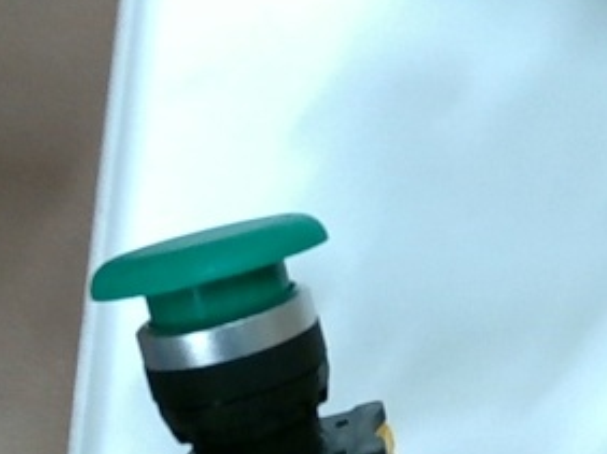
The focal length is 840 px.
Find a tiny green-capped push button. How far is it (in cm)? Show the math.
Location: (216, 276)
Opposite edges: (200, 233), (223, 321)
Size in the image = √((223 - 200)² + (321 - 233)²) = 91 px
Actual size ≈ 1.4 cm
Distance = focal length · actual size / size in the image = 840 · 1.4 / 91 = 12.9 cm
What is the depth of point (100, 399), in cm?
23.7
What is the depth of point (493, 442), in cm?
24.8
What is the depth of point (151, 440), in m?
0.240
